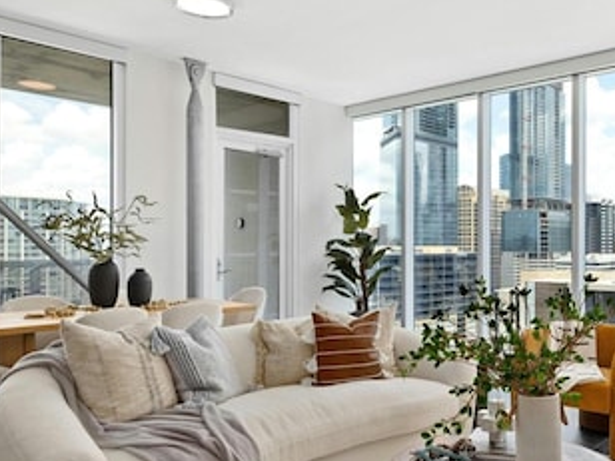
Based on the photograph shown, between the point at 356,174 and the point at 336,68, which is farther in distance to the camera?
the point at 356,174

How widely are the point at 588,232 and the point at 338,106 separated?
10.8 feet

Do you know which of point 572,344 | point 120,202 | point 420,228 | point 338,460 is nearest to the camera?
point 572,344

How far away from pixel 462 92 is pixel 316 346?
369 centimetres

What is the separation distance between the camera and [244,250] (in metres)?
6.45

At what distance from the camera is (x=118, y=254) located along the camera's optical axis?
211 inches

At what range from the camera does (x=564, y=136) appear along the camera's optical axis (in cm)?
520

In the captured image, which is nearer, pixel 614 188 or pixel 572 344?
pixel 572 344

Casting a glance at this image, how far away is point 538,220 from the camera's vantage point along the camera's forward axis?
540 cm

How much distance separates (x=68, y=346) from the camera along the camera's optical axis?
8.58 feet

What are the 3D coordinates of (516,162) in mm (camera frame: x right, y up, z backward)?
(1977, 651, -5627)

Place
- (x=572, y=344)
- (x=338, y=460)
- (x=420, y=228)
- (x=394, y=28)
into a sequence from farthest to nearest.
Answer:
(x=420, y=228) > (x=394, y=28) > (x=338, y=460) > (x=572, y=344)

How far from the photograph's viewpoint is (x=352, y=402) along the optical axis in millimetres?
2749

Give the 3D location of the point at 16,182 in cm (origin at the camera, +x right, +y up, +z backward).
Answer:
(-209, 33, -521)

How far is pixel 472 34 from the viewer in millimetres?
4679

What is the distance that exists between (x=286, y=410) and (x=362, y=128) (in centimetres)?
507

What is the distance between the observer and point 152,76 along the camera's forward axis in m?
5.73

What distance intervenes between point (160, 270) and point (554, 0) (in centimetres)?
384

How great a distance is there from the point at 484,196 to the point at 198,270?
274cm

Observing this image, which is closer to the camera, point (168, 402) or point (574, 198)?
point (168, 402)

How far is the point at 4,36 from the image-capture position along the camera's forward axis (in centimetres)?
513

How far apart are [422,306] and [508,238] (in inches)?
53.6

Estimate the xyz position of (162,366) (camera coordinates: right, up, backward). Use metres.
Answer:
(-0.59, -0.58, -2.77)
